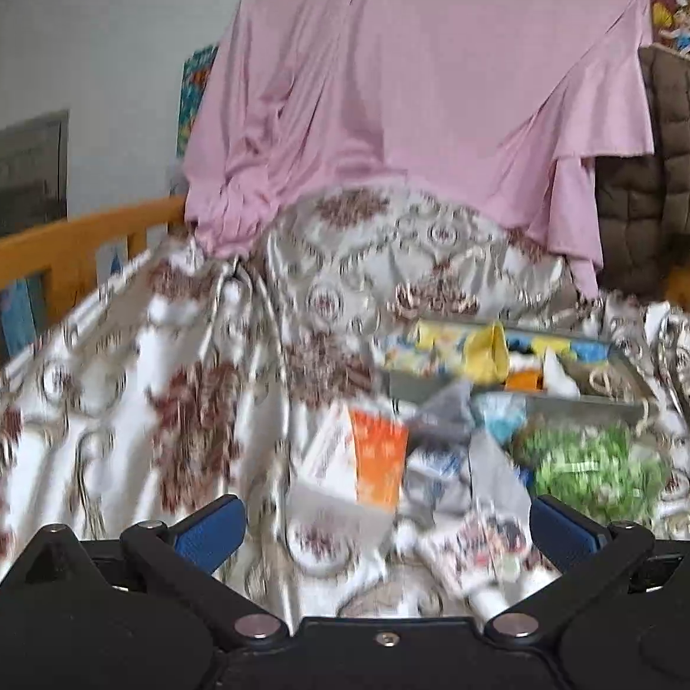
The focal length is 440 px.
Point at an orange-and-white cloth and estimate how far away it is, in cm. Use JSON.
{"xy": [377, 464], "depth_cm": 34.5}
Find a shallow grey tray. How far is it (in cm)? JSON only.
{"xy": [560, 402], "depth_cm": 49.0}
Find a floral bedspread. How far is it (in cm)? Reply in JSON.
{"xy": [88, 411], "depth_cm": 30.0}
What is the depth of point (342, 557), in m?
0.291
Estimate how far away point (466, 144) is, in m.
1.053
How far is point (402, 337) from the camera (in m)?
0.651
